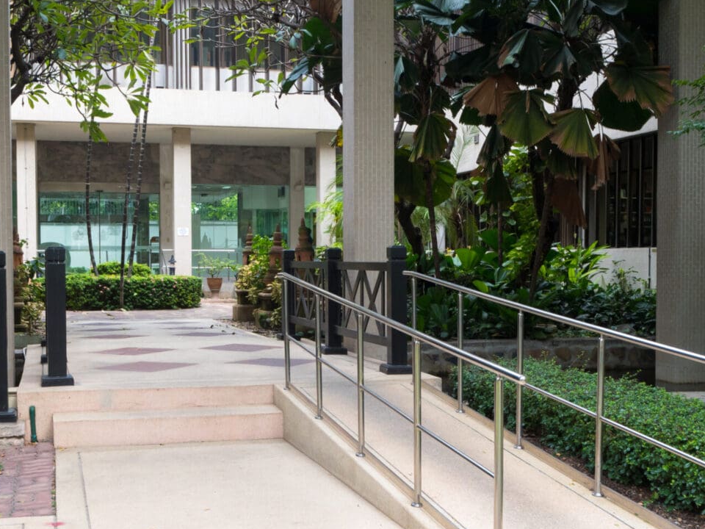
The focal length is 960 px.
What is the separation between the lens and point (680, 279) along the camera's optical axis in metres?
10.1

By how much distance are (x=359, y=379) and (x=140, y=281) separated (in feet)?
55.1

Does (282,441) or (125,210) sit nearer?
(282,441)

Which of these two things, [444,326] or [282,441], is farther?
[444,326]

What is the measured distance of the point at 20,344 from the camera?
12.0m

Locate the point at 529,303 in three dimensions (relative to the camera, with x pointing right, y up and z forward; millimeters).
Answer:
(2078, -462, 11286)

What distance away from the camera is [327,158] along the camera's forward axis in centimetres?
2802

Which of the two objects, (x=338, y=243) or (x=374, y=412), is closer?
(x=374, y=412)

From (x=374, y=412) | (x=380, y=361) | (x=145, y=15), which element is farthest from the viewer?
(x=145, y=15)

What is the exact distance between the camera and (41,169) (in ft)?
93.9

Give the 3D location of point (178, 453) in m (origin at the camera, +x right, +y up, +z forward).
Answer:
(-1.25, -1.36, 6.89)

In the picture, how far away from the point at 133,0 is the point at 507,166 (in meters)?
6.23

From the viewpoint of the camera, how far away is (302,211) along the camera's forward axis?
31.0 metres

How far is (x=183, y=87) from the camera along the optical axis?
25.9 m

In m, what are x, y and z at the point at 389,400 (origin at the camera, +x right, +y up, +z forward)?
(0.28, -1.03, 7.28)

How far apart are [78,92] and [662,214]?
335 inches

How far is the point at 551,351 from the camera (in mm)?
10401

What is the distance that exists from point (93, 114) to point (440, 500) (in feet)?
30.1

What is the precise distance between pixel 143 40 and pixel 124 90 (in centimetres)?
825

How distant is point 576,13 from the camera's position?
1008 centimetres

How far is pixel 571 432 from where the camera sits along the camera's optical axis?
654 centimetres

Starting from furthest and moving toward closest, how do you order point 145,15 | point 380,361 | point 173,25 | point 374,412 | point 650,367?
point 145,15 → point 173,25 → point 650,367 → point 380,361 → point 374,412

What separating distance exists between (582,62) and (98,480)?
270 inches
